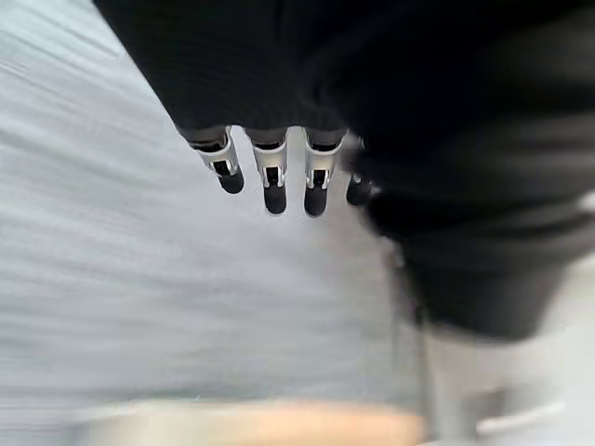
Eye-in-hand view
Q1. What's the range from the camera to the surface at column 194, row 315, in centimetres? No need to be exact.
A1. Approximately 49 cm.

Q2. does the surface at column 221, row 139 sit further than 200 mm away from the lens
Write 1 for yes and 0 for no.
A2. 0

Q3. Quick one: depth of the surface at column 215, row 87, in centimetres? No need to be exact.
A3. Approximately 7 cm.

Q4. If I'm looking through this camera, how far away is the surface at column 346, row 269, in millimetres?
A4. Approximately 831 mm.

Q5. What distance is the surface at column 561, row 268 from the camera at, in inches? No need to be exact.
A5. Approximately 3 in.

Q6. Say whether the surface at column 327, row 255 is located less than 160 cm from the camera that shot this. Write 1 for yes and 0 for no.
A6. 1

